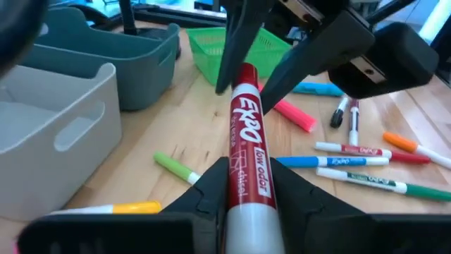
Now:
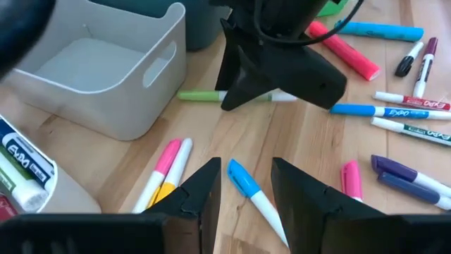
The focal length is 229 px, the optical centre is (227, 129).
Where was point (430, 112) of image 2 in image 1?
[367, 159]
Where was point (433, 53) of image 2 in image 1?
[357, 106]
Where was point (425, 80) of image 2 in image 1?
[357, 129]
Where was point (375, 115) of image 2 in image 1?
[319, 165]
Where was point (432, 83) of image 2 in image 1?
[362, 132]
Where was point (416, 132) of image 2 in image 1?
[359, 180]
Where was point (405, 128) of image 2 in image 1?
[348, 176]
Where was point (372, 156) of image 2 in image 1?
hidden
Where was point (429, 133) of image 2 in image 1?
[370, 179]
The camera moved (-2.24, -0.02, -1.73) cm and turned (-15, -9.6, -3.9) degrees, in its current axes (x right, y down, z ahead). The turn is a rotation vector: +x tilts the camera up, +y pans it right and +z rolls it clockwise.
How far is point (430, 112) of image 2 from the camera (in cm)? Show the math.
Match in image 1: (367, 159)
Lens distortion: small
With the camera's turn undone = (367, 159) rotated by (15, 9.6, 3.9) degrees = (425, 111)
Disparity in x = 425 - 430 = -5 px, too small to triangulate
Estimated depth ≈ 25.0 cm
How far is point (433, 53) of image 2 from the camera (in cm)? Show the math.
Match in image 1: (357, 106)
Lens distortion: small
With the camera's turn undone = (357, 106) rotated by (15, 9.6, 3.9) degrees = (428, 47)
Disparity in y = 47 - 53 = -6 px, too small to triangulate
Estimated depth ≈ 30.7 cm
